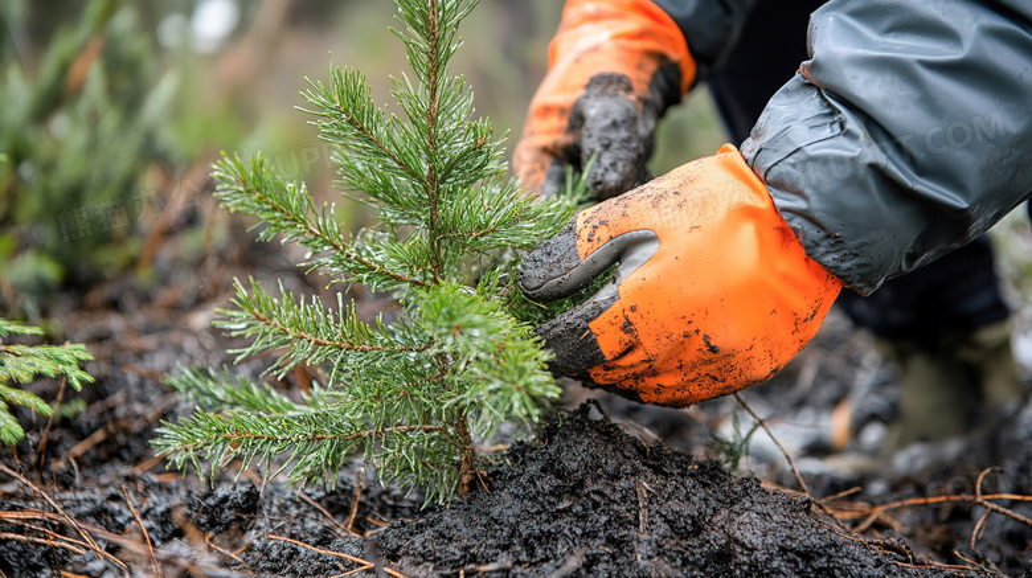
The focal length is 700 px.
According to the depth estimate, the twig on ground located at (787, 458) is 42.3 cm from the camera.
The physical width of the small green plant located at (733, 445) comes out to 3.4 cm.
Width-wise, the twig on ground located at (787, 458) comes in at 0.4 cm.
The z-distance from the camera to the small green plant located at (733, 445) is 44.8 cm.
